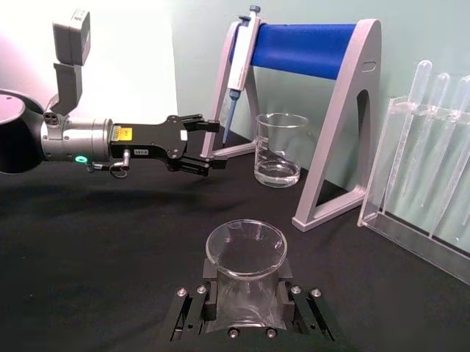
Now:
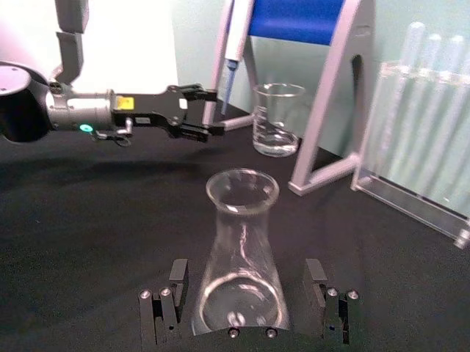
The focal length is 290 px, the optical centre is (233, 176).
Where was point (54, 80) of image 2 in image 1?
[50, 110]
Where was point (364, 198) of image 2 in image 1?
[370, 235]
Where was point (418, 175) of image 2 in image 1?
[427, 213]
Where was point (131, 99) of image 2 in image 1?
[130, 129]
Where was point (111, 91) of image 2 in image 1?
[110, 121]
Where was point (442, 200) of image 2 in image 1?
[452, 240]
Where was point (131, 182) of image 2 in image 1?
[126, 213]
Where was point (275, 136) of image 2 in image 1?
[277, 166]
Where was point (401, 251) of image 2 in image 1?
[414, 298]
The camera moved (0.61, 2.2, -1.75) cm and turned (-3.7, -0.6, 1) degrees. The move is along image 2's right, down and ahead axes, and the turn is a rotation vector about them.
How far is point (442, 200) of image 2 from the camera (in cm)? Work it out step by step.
Match in image 1: (452, 240)
Lens distortion: small
With the camera's turn undone = (452, 240) rotated by (3.7, 0.6, -1) degrees = (455, 217)
Shift in y = 217 - 200 = 17 px
Pixels from centre = 217 - 176 = 41 px
Depth = (focal length * move down - pixels from centre * move ahead) / shift = (290 * 2.2 - 41 * (-1.75)) / 17 = (638 - (-71.75)) / 17 = 709.75 / 17 = 41.8 cm
